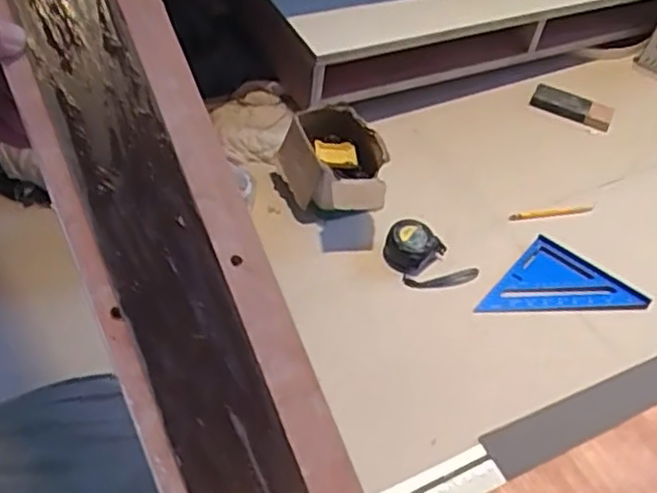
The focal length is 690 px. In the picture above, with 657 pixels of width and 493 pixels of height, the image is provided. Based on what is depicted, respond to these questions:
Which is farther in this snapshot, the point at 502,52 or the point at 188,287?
the point at 502,52

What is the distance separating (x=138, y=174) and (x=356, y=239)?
25.41 inches

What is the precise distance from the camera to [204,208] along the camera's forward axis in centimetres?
41.5

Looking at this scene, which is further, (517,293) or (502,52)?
(502,52)

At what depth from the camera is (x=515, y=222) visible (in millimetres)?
1072

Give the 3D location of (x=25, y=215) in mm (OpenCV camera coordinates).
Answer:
(-452, -46, 1029)

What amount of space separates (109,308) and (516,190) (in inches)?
33.10

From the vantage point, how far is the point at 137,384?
1.241 ft

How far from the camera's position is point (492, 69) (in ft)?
4.114

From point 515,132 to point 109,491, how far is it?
2.916 ft

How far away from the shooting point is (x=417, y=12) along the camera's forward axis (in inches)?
44.21

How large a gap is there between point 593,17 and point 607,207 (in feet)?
1.278

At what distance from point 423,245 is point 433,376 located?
0.651 ft

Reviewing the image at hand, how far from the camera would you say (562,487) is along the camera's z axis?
0.774 m

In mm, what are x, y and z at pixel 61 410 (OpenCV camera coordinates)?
(-228, 140, 588)

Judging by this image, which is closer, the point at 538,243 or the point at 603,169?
the point at 538,243

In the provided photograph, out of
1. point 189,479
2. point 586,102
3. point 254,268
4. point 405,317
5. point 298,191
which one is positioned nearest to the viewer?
point 189,479

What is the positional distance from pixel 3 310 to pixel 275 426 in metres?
0.712

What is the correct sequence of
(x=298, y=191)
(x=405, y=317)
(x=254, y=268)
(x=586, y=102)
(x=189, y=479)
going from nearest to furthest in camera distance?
(x=189, y=479) → (x=254, y=268) → (x=405, y=317) → (x=298, y=191) → (x=586, y=102)

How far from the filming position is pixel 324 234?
41.57 inches

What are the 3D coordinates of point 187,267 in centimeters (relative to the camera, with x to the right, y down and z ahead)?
(-8.2, 1.2, 40.1)

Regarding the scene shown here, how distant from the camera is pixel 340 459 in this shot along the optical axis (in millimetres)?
394

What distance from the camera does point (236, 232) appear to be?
0.421m
